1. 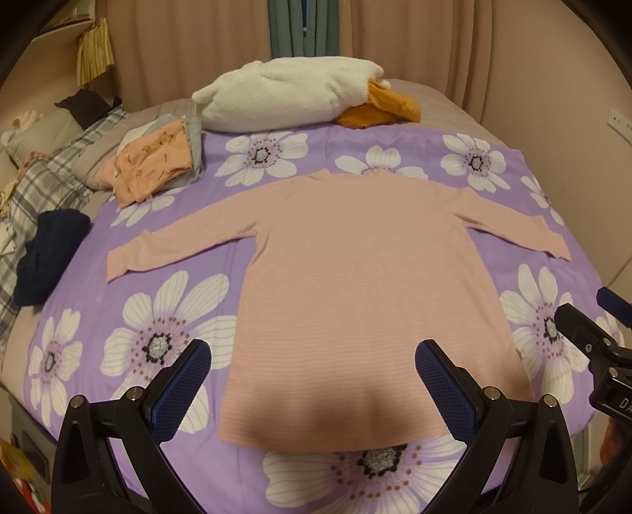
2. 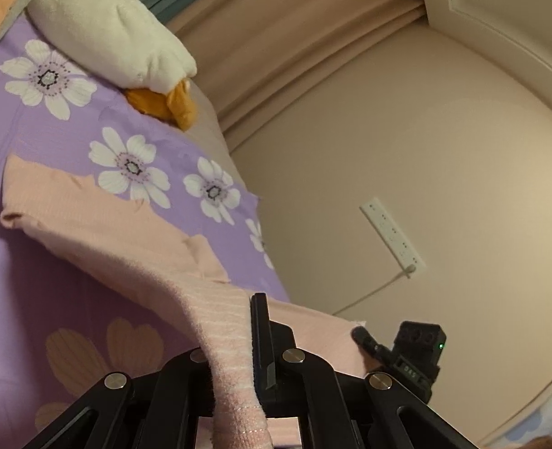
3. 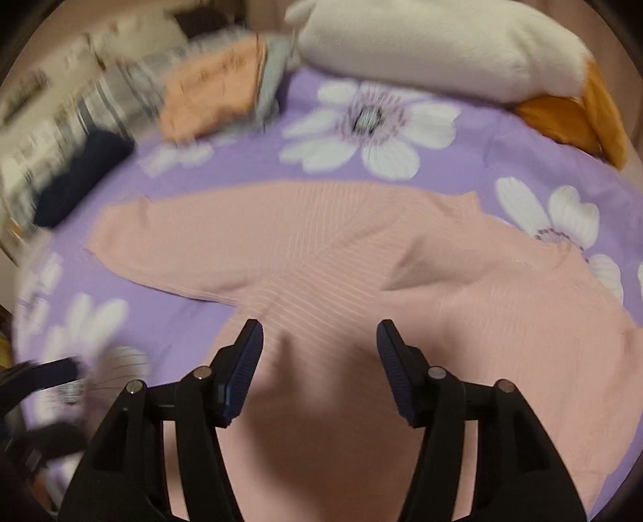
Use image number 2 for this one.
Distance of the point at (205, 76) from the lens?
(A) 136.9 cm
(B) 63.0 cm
A
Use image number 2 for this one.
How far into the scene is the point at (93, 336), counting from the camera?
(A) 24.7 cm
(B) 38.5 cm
A
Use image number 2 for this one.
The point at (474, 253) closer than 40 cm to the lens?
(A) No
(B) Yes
A
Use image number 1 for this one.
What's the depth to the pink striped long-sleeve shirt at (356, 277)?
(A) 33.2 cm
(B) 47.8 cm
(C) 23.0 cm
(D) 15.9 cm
A
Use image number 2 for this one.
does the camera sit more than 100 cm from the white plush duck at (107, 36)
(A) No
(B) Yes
A
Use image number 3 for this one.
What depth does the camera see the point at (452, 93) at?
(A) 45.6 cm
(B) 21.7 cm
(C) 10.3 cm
B
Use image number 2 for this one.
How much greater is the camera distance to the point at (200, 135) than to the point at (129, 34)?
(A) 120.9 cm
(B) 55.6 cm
B
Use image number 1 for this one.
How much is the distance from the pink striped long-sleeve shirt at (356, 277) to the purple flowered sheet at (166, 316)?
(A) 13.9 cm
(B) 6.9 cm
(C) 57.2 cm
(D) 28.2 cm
D
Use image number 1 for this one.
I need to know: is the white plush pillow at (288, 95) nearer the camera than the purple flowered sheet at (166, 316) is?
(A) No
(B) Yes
A
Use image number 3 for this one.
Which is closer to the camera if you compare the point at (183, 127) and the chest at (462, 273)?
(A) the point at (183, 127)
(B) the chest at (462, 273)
B
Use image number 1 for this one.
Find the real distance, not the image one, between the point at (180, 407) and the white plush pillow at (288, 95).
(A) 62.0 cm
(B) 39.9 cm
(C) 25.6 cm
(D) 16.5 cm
A
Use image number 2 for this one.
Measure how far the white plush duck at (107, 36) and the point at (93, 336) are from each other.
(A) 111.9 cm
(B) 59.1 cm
B
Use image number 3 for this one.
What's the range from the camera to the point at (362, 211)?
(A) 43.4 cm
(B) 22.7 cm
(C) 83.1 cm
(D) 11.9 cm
B
